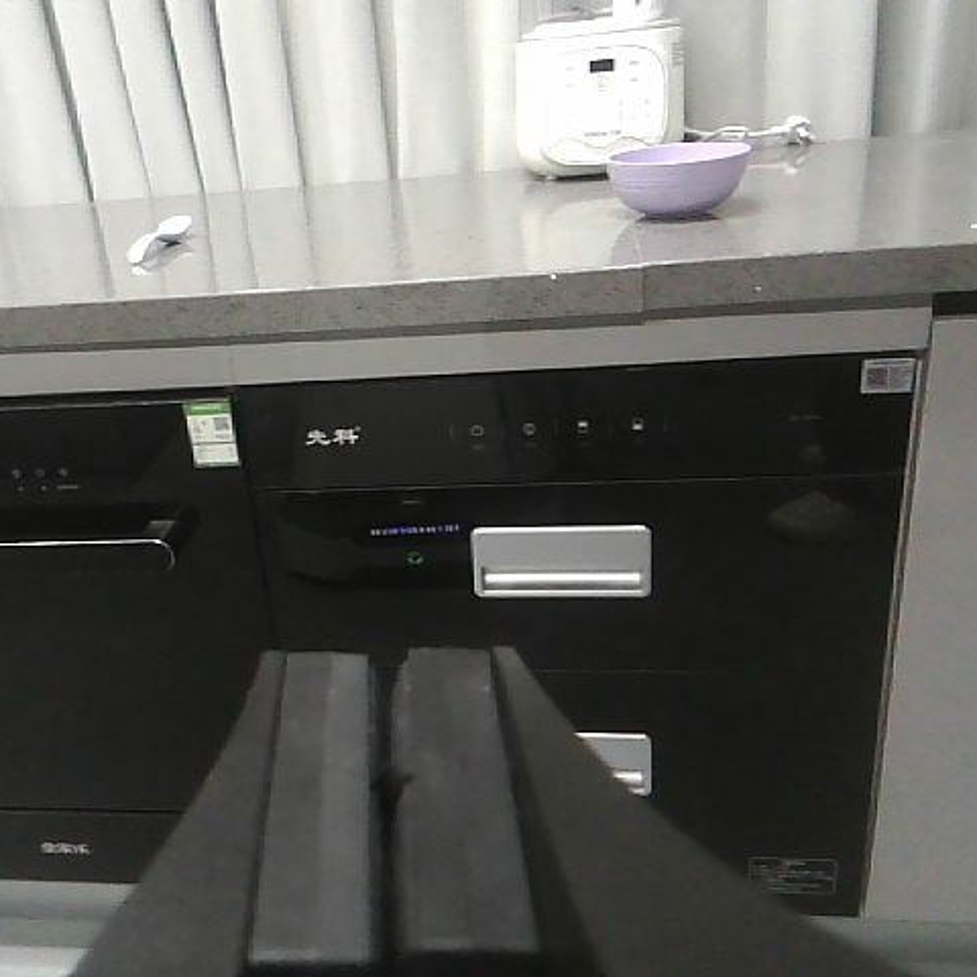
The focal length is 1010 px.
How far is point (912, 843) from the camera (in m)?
1.022
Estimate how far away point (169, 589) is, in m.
1.029
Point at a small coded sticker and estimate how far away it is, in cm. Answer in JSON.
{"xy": [890, 375], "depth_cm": 83.9}
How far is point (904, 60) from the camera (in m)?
1.309
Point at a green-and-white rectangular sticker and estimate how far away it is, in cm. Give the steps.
Pixel: (212, 436)
Opposite edges: (206, 401), (215, 465)
Span in the image = √((215 − 206)² + (465 − 401)²) = 65 px
Actual span ≈ 6.4 cm
Depth = focal length × actual span ÷ span in the image = 1010 × 6.4 ÷ 65 = 99.4 cm
